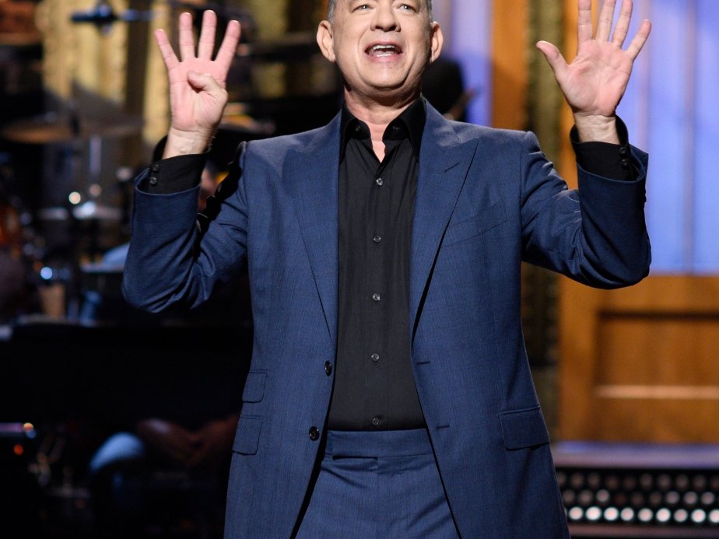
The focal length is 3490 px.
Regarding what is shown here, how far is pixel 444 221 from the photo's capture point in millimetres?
5081

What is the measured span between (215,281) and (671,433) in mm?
11132

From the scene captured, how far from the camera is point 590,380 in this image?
1645 cm

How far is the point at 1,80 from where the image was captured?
1677 centimetres

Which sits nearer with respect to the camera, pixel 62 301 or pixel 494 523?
pixel 494 523

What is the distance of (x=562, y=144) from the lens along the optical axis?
16.7m

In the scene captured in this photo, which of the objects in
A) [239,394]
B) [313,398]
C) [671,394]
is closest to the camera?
[313,398]

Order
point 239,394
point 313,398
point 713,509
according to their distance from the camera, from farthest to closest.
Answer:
point 713,509 → point 239,394 → point 313,398

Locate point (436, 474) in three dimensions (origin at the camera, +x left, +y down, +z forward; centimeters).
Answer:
(-11, 29, 495)

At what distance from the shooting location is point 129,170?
13.7 metres

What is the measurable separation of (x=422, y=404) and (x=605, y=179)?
1.34 feet

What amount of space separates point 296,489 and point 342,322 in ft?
0.91

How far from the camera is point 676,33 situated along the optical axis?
16703 mm

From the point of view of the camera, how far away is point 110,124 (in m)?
13.2

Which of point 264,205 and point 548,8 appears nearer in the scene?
point 264,205

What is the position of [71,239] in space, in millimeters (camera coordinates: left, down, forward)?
(1028, -109, 12498)

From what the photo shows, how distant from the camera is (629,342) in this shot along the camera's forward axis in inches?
649

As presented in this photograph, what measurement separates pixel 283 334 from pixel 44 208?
10.5 meters

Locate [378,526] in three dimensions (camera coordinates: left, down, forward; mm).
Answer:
(-27, 361, 4917)

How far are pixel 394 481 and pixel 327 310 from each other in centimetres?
27

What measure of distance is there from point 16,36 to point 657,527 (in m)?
5.06

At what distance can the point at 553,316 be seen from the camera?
1650 cm

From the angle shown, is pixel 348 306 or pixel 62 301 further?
pixel 62 301
